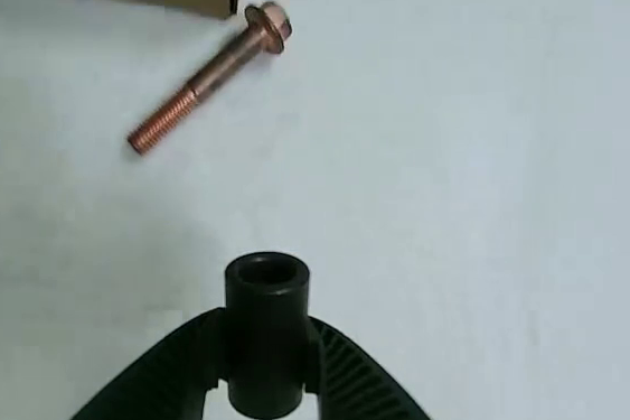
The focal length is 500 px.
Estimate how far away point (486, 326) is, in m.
0.195
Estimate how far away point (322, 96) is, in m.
0.202
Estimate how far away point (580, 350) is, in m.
0.196
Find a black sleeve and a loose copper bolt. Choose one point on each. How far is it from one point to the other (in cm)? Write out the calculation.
Black sleeve: at (269, 325), depth ~ 11.6 cm
Loose copper bolt: at (207, 78), depth ~ 18.9 cm
Difference across the image ~ 8.6 cm
Depth difference = 18.9 - 11.6 = 7.3 cm
Straight-line distance = sqrt(difference across the image**2 + depth difference**2) = sqrt(8.6**2 + 7.3**2) = 11.3 cm
